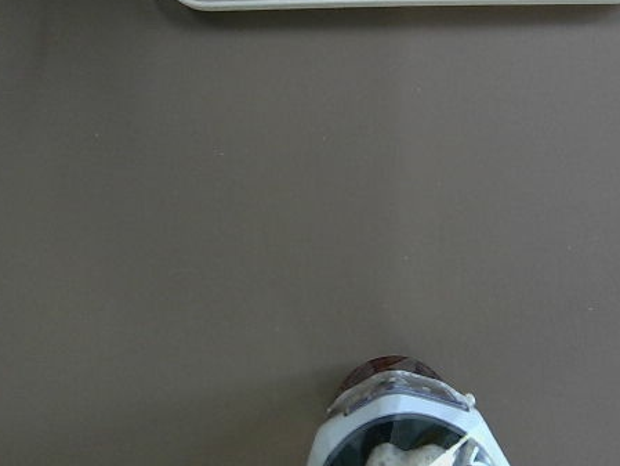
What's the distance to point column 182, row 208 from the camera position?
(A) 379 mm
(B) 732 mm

(A) 379 mm

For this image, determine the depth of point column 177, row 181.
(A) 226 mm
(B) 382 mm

(B) 382 mm

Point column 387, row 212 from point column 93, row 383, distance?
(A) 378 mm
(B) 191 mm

(B) 191 mm

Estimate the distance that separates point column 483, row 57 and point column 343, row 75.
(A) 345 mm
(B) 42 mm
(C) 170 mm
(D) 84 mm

(D) 84 mm

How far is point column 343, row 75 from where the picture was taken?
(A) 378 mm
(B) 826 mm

(A) 378 mm

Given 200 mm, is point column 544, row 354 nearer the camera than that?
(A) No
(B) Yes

(A) No

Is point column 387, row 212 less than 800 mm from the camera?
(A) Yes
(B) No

(A) Yes

